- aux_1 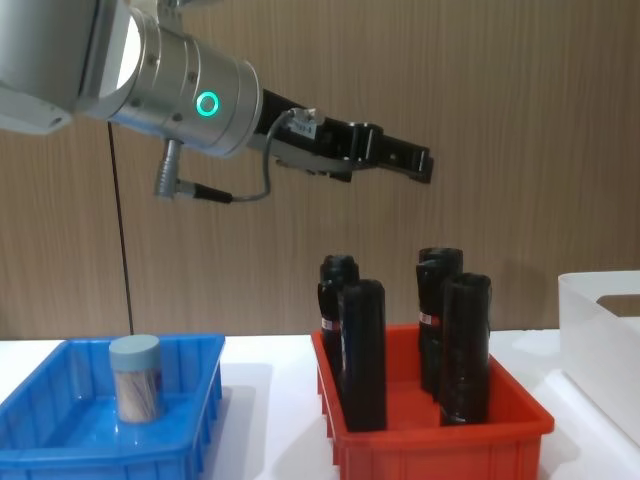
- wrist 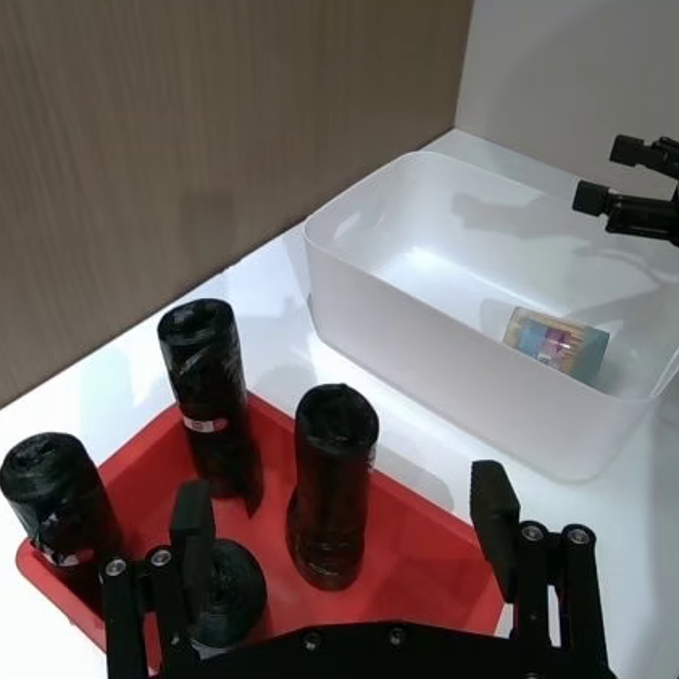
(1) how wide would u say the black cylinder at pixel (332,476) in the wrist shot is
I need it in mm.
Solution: About 39 mm
